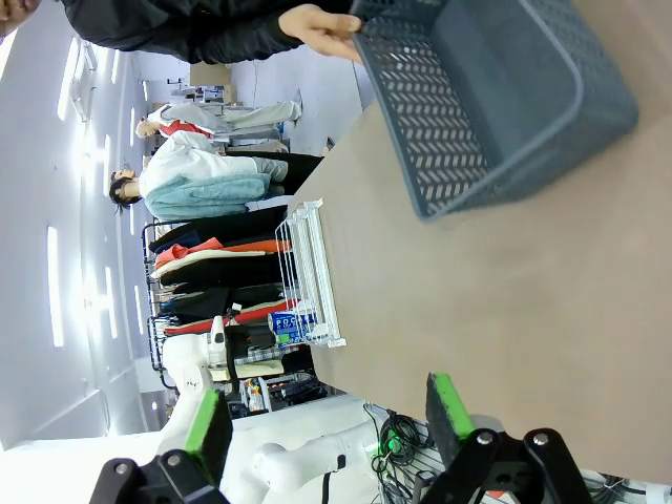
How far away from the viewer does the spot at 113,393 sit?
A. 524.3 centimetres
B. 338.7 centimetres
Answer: B
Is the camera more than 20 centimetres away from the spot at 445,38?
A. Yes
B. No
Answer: A
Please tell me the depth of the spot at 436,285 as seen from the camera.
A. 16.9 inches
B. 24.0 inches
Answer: B
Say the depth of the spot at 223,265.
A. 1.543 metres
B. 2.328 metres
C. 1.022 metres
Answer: A
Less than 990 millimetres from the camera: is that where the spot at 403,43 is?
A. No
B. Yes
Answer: B
